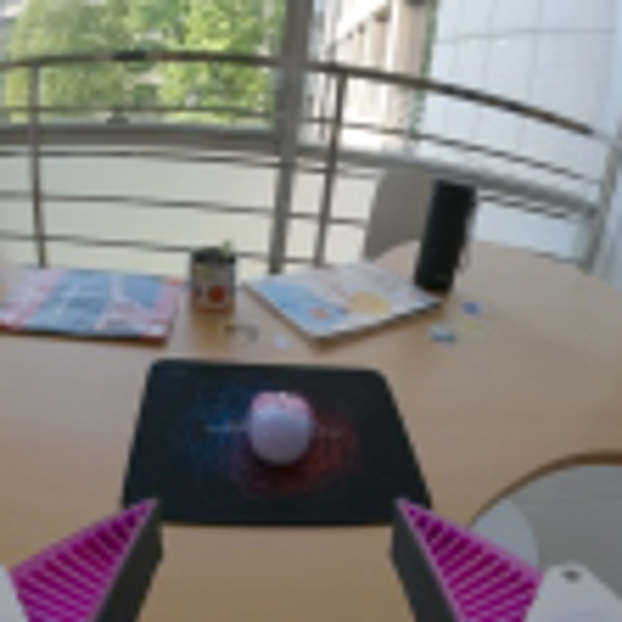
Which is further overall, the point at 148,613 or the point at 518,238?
the point at 518,238

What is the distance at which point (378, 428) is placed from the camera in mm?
545

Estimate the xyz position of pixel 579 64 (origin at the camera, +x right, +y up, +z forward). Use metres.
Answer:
(1.556, 1.407, 2.208)

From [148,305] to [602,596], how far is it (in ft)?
2.317

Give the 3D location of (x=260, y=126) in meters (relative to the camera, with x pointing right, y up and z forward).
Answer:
(-0.201, 0.778, 1.951)

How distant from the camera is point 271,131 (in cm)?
196.1

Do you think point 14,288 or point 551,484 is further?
point 551,484

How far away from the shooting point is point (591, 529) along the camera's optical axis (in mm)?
1333

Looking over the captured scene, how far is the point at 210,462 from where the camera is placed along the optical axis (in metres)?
0.464

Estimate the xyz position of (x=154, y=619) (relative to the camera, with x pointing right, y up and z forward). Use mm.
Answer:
(-116, -234, 305)

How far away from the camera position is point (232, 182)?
6.671 feet

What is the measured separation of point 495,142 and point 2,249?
249.6 cm

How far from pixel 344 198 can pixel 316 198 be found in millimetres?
120

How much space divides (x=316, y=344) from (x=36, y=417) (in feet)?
1.264

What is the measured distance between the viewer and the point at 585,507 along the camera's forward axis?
142.9 centimetres

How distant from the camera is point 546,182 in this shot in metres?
2.143

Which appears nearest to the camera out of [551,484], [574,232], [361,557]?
[361,557]

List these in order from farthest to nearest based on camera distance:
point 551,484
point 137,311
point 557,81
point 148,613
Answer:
point 557,81
point 551,484
point 137,311
point 148,613

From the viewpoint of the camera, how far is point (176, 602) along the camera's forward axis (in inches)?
12.73

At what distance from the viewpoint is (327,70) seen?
68.98 inches

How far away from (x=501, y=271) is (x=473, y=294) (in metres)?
0.199

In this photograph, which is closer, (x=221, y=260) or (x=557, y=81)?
(x=221, y=260)

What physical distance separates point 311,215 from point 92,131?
3.417 feet
